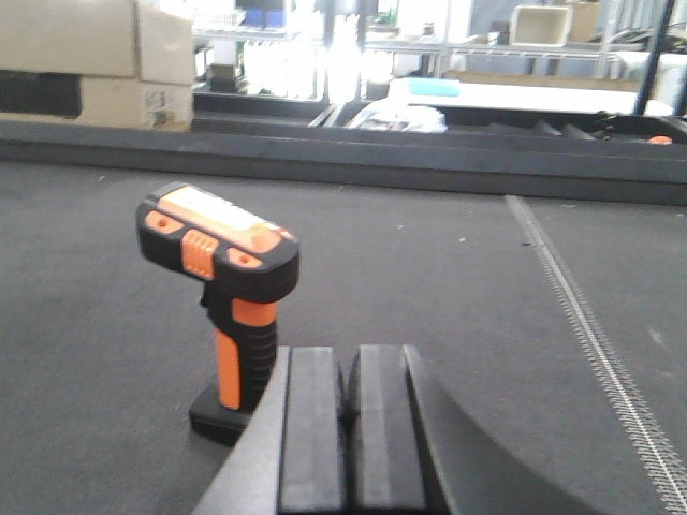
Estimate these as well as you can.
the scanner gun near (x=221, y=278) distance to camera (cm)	32.3
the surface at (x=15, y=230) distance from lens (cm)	74.0
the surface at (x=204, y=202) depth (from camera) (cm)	35.3
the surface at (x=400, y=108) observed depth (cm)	166.3
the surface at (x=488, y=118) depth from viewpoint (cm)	190.9
